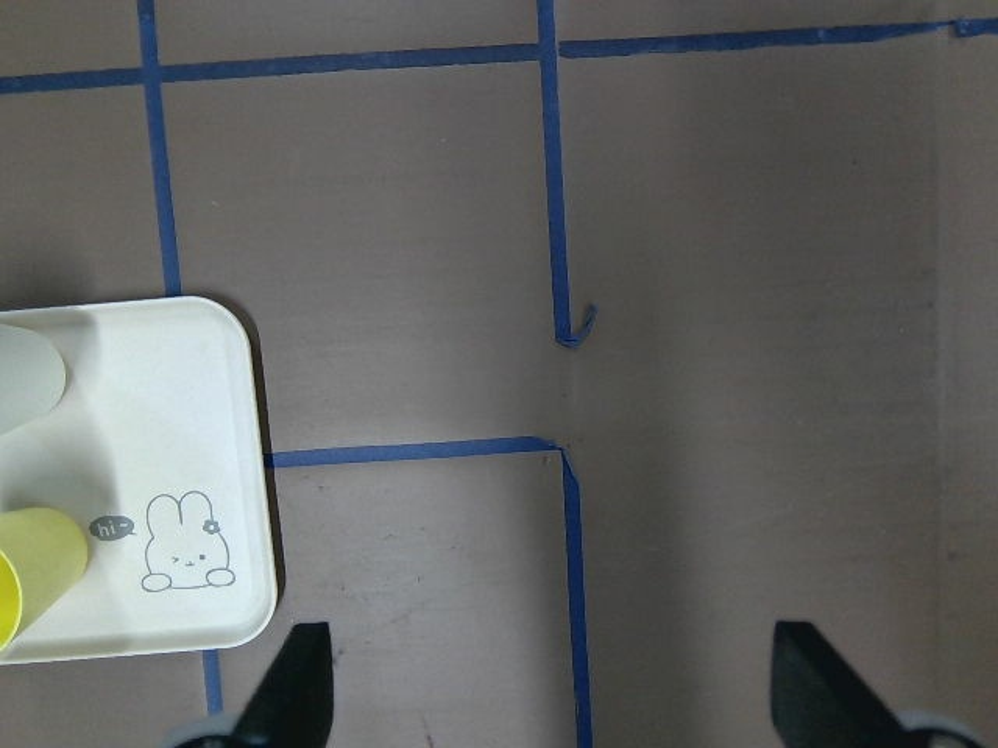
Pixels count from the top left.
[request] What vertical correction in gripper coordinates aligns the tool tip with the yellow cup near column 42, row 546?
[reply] Move the gripper 6.8 cm down.
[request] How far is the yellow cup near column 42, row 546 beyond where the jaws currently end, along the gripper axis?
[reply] The yellow cup near column 42, row 546: 24.4 cm.
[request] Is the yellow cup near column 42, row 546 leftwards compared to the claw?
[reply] yes
